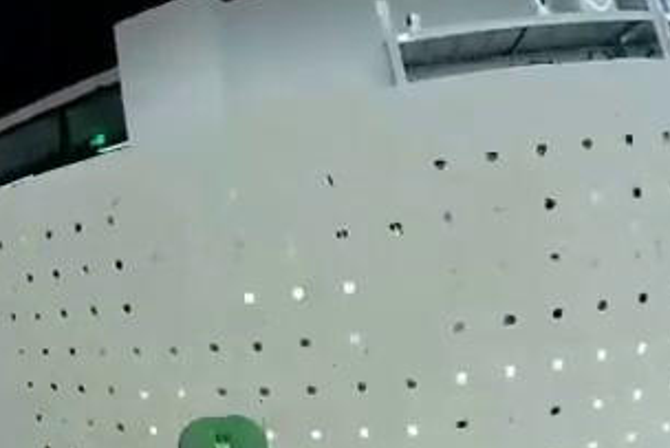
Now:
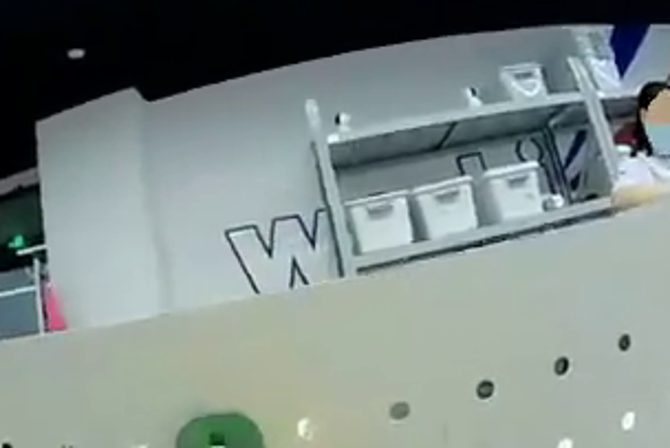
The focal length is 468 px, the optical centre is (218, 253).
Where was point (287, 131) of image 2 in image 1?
[360, 30]
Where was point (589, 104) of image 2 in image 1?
[658, 25]
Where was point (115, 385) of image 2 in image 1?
[177, 169]
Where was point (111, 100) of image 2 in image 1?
[187, 1]
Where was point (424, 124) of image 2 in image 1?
[494, 28]
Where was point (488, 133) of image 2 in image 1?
[558, 42]
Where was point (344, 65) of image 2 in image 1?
out of view
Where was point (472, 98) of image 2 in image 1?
[541, 6]
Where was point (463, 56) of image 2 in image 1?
out of view
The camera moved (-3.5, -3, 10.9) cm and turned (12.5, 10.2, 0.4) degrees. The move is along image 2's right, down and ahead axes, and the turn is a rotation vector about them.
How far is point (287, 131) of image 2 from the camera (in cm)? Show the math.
Same point in image 1: (360, 30)
Lens distortion: too large to triangulate
Depth ≈ 265.9 cm
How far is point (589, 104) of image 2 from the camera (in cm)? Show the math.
Same point in image 1: (658, 25)
Lens distortion: too large to triangulate
Depth ≈ 169.3 cm
